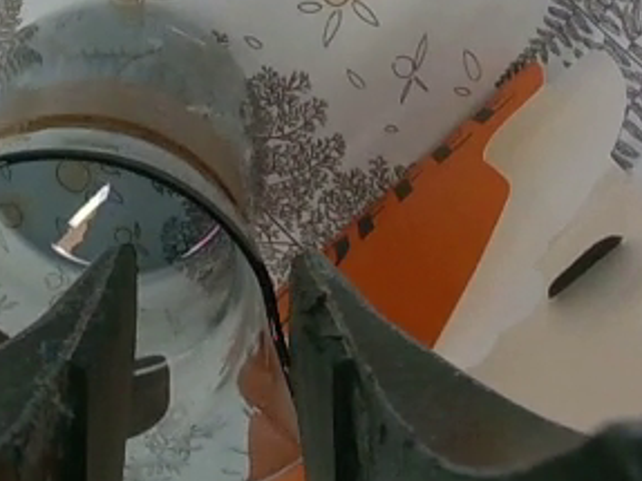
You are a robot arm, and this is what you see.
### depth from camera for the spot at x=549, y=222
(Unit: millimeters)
198 millimeters

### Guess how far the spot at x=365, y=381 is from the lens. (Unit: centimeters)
9.1 centimeters

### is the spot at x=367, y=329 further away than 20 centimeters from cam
No

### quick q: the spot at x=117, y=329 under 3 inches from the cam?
No

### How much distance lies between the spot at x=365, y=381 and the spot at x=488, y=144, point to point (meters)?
0.144 meters

